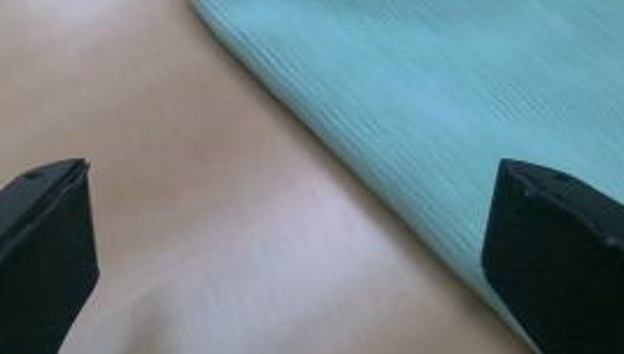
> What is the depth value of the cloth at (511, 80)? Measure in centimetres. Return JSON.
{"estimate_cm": 17.6}
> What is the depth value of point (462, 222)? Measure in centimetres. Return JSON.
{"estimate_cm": 14.7}
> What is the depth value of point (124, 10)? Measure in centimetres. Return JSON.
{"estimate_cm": 17.6}
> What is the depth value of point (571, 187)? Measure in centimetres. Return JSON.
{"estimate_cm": 8.8}
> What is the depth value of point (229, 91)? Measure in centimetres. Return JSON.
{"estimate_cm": 16.3}
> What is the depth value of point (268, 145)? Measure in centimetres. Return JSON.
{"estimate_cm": 15.4}
